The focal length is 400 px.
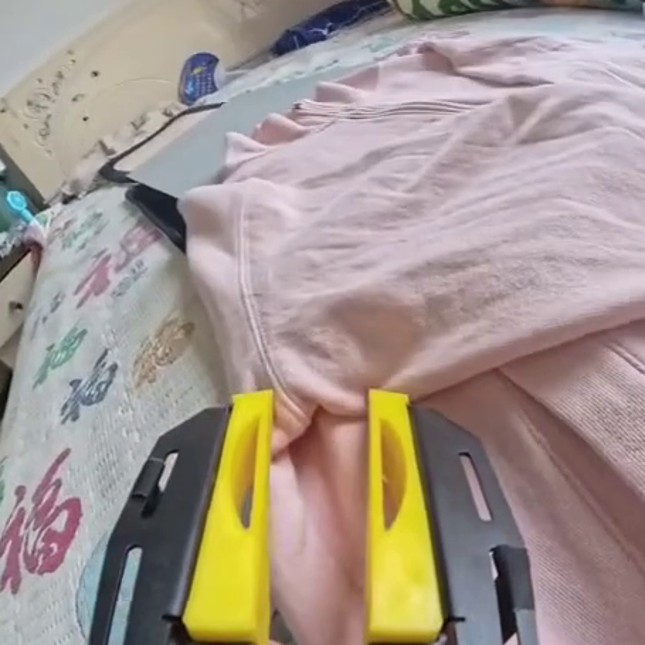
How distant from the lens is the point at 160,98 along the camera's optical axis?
2136 mm

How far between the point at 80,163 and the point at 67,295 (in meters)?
1.614

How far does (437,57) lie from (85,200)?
1.644m

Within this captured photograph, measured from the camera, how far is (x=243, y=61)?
2.247 meters

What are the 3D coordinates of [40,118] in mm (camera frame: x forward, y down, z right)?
(1872, -1274, -1634)

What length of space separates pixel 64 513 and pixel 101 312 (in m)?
0.317

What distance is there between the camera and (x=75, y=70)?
73.82 inches

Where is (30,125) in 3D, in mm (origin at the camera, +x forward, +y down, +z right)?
(1856, -1235, -1691)

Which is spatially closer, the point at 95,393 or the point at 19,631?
the point at 19,631

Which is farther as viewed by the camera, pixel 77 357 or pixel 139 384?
pixel 77 357

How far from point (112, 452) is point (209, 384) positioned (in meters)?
0.110

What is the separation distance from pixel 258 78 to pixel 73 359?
1649mm

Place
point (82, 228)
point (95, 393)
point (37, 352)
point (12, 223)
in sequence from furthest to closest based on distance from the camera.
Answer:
point (12, 223) > point (82, 228) > point (37, 352) > point (95, 393)

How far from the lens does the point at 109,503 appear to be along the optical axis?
0.842 feet

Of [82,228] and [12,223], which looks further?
[12,223]

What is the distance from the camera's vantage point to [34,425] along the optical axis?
407 millimetres

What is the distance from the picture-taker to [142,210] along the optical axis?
2.570 ft

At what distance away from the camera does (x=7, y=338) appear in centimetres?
164.6

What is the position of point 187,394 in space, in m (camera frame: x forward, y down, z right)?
(0.295, 0.054, -0.105)

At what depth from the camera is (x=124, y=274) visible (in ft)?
1.868

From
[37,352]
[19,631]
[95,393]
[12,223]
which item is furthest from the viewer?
[12,223]

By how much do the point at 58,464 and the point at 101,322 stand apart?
0.223 m

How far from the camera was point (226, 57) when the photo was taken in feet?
7.250
